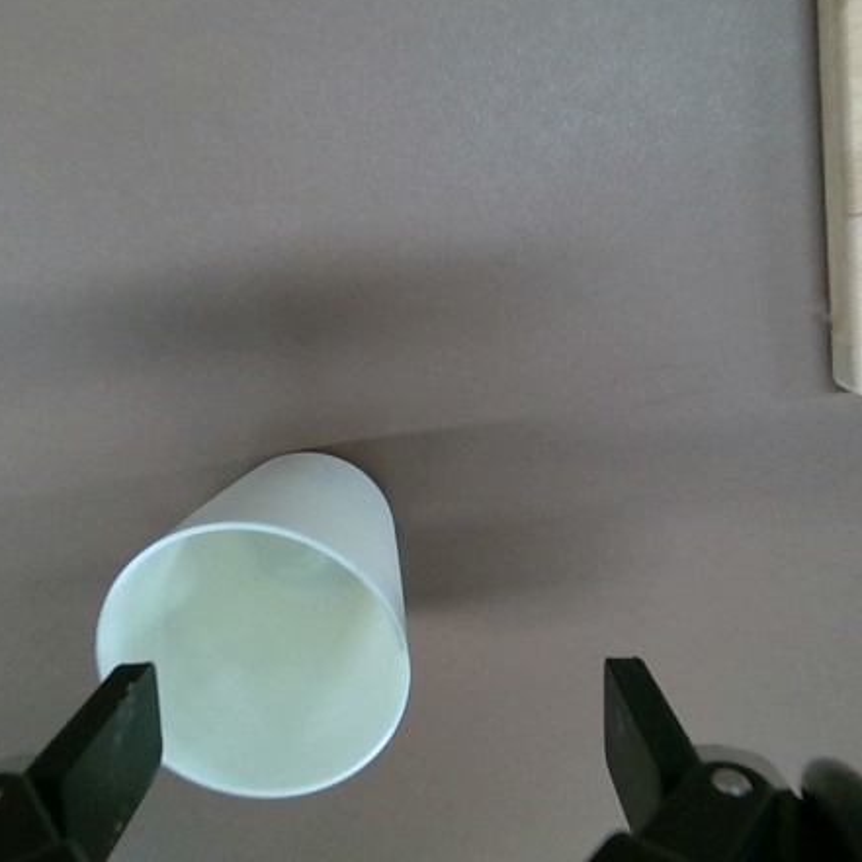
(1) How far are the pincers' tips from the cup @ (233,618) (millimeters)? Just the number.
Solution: 78
